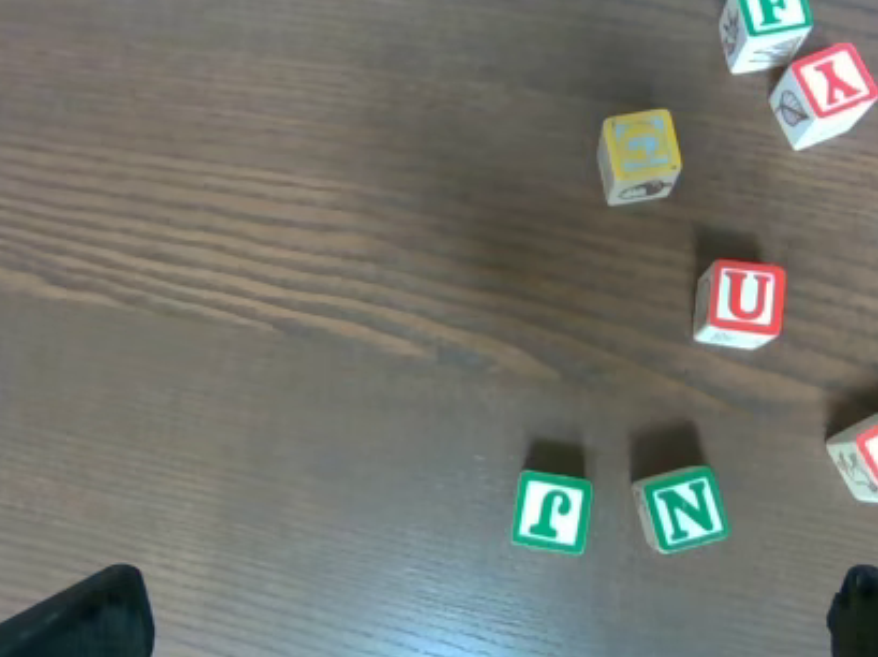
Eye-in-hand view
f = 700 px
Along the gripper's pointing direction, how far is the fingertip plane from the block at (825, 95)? Still 26.0 centimeters.
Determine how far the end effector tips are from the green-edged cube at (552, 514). Something like 19.6 centimeters.
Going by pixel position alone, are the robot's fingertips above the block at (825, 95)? No.
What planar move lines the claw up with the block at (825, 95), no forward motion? Roughly 15.3 centimeters to the right and 4.3 centimeters up.
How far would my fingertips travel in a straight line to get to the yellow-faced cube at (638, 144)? Close to 26.2 centimeters.
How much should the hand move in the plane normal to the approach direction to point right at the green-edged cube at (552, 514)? To center the green-edged cube at (552, 514) on the tool axis, the gripper moves 2.9 centimeters to the right and 11.0 centimeters down.
